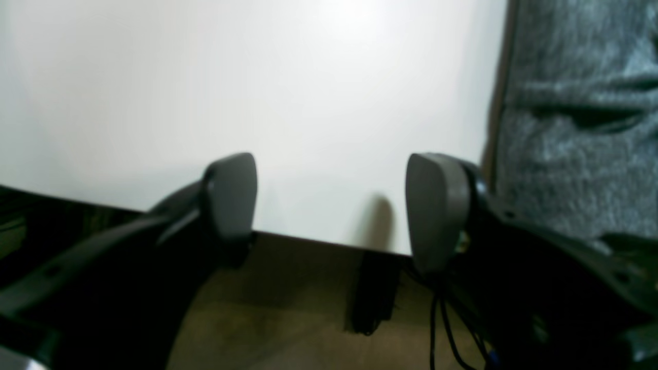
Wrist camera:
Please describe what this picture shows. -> Two dark, blurry gripper fingers extend over the edge of a plain white tabletop, with a crumpled grey cloth at the right and a dim brown floor below.
Range to the brown floor @ (288, 308)? A rough figure will do. -> 33 inches
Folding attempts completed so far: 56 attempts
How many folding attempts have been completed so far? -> A total of 56 attempts have been completed so far.
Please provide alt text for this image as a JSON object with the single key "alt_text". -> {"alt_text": "Two dark gripper fingers at the edge of a white table, with a grey cloth to the right."}
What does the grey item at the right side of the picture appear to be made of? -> Fabric
